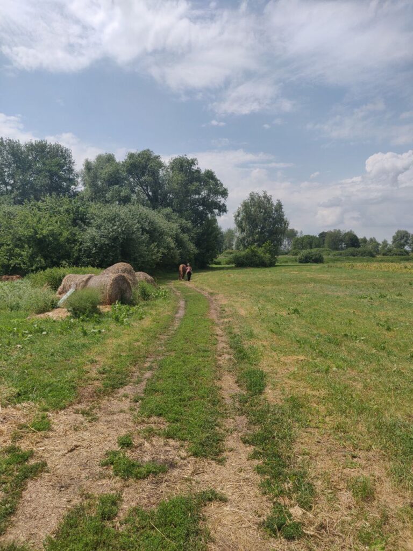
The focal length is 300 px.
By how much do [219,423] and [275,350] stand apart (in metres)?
3.80

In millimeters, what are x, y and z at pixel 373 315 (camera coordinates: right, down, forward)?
(6713, 1589, 12133)

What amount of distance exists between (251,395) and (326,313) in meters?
7.81

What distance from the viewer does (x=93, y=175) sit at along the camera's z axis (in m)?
44.8

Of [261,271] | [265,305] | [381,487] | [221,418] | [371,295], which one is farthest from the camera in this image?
[261,271]

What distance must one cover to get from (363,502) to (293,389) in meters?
2.70

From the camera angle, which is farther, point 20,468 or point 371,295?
point 371,295

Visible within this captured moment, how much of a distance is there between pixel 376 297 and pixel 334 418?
1414 centimetres

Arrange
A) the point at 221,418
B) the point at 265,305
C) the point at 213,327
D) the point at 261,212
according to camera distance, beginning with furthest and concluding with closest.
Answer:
1. the point at 261,212
2. the point at 265,305
3. the point at 213,327
4. the point at 221,418

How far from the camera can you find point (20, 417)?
183 inches

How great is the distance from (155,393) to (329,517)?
3.52 meters

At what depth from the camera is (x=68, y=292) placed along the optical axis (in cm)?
1374

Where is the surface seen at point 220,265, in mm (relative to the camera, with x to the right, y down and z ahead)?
(3055, -2248, 64688)

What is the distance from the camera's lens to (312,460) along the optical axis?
400cm

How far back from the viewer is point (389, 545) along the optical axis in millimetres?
2807

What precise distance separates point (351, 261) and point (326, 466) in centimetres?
6634

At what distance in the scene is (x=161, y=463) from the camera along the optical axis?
3.87m

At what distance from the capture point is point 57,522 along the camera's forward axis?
2.94m

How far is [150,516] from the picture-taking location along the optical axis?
3037mm

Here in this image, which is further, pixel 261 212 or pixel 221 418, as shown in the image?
pixel 261 212

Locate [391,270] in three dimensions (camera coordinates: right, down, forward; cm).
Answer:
(2330, -64, 3806)

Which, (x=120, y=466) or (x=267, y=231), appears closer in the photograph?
(x=120, y=466)

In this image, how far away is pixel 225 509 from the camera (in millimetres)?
3207
